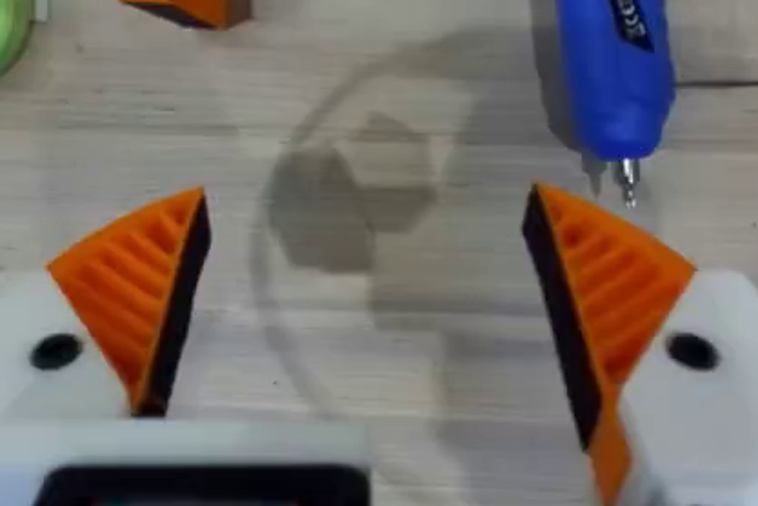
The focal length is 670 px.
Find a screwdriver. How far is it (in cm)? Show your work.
Location: (608, 11)
Opposite edges: (559, 31), (665, 19)
Span in the image = √((665 - 559)² + (31 - 19)²) = 107 px
Actual span ≈ 4.5 cm
Distance from the camera = focal length × actual span / span in the image = 670 × 4.5 / 107 = 28.2 cm
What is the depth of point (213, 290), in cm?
35.2
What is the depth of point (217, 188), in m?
0.347
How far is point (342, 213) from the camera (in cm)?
34.5
